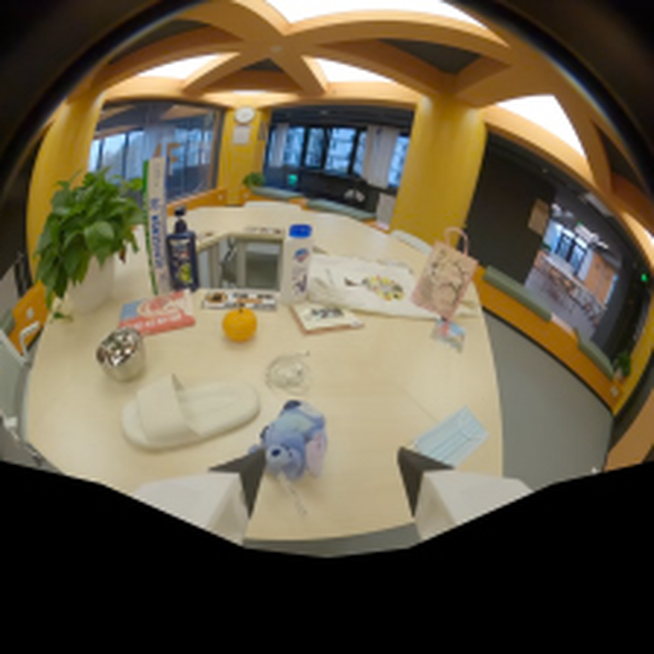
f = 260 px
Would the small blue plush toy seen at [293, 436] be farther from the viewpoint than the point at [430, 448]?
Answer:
No
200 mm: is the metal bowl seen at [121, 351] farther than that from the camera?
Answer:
Yes
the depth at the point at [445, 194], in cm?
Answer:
The point at [445, 194] sits about 225.4 cm away.
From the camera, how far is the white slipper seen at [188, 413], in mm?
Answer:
Its depth is about 341 mm.
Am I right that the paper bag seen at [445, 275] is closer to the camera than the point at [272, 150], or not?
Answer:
Yes
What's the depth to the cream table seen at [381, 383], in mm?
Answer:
About 486 mm.
